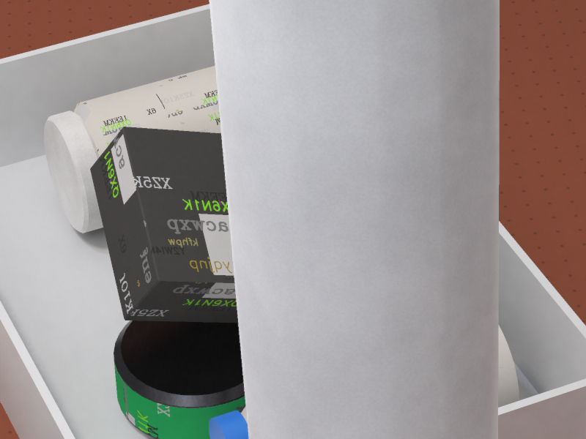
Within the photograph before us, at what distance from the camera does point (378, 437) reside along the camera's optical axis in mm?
720

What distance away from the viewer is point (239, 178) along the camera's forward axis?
2.239 ft

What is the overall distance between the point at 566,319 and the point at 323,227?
21.27 inches

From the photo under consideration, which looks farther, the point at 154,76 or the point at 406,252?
the point at 154,76

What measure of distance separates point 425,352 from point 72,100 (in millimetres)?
728

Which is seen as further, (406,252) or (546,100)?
(546,100)

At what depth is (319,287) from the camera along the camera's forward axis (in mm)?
684

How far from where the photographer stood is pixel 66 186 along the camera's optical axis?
4.408 feet

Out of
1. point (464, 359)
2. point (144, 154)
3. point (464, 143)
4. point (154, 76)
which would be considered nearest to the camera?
point (464, 143)

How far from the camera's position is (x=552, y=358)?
122.2cm

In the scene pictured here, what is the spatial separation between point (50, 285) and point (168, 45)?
17.3cm

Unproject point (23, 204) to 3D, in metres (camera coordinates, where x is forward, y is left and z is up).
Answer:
(1.382, 0.155, 0.009)

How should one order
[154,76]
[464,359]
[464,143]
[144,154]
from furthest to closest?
1. [154,76]
2. [144,154]
3. [464,359]
4. [464,143]

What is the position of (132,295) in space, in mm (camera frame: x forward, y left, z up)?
(1190, 79, -38)

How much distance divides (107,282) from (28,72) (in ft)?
0.454

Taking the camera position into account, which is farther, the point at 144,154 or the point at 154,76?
the point at 154,76

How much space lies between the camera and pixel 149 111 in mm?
1328

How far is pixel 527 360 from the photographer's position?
125.3 cm

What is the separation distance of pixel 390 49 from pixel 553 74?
0.859m

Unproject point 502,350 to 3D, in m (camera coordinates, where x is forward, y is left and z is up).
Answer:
(1.188, -0.103, -0.065)

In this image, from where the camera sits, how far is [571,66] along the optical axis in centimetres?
148.3

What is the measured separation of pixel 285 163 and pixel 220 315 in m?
0.564

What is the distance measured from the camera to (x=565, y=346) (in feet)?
3.944
